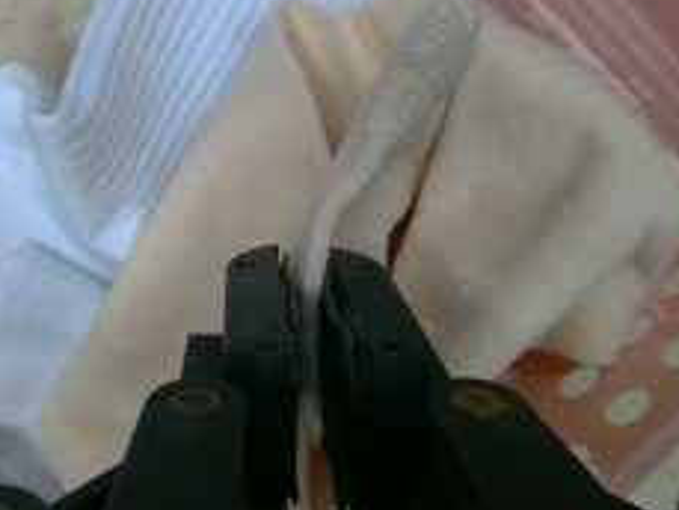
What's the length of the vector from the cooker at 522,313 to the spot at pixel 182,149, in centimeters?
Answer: not in frame
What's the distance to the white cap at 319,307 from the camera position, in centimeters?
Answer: not in this picture
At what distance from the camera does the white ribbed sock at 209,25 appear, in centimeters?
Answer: 12.7 cm
